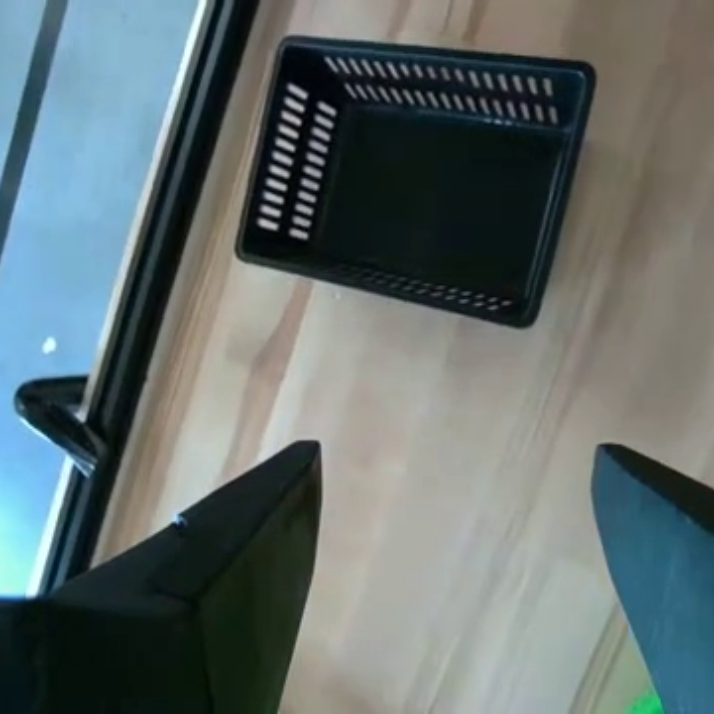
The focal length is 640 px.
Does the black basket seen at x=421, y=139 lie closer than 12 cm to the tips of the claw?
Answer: nope
